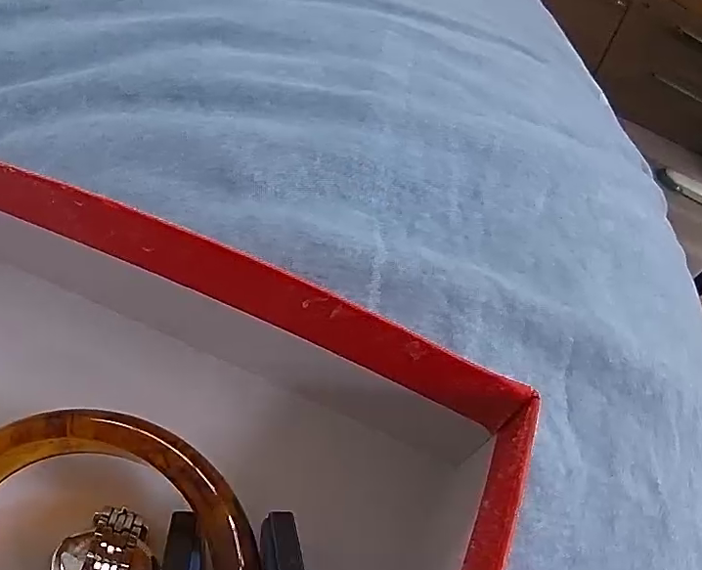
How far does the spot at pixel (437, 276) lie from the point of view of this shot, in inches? 7.2 in or so.
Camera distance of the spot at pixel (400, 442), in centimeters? Close to 13.5 cm.
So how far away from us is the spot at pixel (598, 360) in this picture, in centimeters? Around 18.2 cm.
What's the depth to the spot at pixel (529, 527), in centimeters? The depth is 13.8 cm.
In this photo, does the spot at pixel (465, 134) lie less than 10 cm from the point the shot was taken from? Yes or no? no
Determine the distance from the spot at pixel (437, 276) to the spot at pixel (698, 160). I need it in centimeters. Estimated: 168.3 cm.
